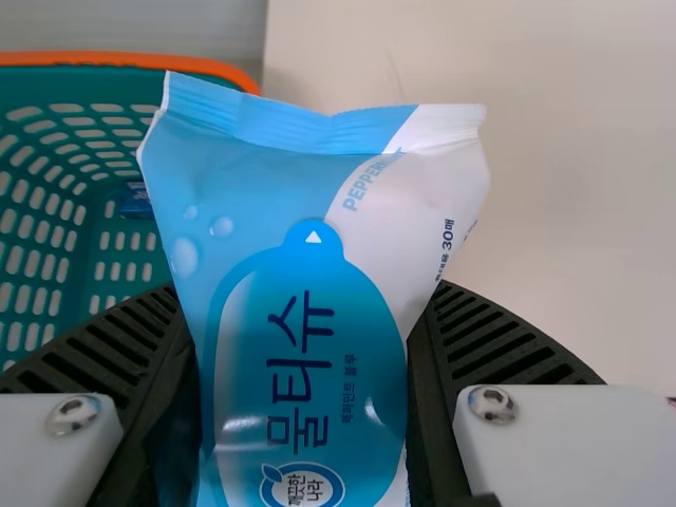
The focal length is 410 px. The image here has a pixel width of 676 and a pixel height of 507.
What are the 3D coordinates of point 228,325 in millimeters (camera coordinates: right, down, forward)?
(-23, 17, 88)

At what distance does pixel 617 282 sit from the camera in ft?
1.04

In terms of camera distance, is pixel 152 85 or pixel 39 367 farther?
pixel 152 85

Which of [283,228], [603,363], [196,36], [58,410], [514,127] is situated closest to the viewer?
[58,410]

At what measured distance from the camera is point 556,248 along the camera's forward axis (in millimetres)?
322

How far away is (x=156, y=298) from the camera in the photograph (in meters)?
0.10

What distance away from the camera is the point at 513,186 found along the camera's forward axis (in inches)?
13.10

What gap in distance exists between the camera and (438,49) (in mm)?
360

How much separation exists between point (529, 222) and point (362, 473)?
28.4 centimetres

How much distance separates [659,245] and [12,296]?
0.55 metres

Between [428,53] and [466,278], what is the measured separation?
19.9cm

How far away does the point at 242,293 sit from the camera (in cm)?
8.7

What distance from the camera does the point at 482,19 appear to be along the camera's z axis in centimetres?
36.7

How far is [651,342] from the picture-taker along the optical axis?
0.31 meters

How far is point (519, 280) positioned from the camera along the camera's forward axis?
316mm

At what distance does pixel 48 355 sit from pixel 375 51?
35.0 centimetres

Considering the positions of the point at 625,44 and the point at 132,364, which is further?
the point at 625,44

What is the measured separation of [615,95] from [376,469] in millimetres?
391

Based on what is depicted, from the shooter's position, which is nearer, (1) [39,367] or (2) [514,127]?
(1) [39,367]

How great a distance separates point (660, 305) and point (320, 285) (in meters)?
0.34

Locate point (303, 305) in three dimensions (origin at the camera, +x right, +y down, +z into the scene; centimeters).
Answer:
(-0.7, 1.3, 8.8)

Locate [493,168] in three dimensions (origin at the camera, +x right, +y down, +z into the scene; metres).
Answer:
(0.127, -0.064, 0.336)

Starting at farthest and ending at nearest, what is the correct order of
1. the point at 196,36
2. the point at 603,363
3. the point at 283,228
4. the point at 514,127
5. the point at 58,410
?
1. the point at 196,36
2. the point at 514,127
3. the point at 603,363
4. the point at 283,228
5. the point at 58,410
